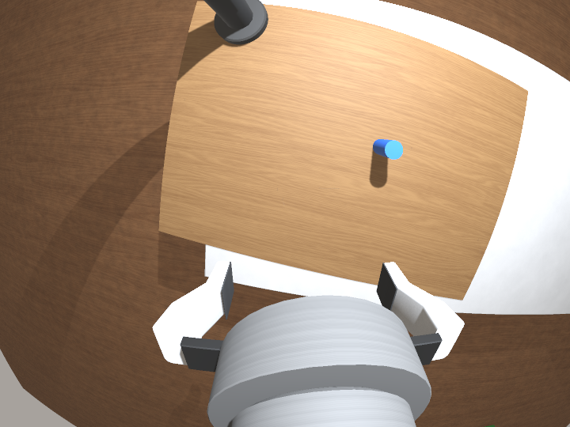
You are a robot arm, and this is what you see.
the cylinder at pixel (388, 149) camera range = 0.35m.
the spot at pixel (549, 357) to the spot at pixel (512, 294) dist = 2.14m.
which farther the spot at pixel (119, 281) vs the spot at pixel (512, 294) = The spot at pixel (119, 281).
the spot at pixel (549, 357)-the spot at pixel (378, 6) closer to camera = The spot at pixel (378, 6).
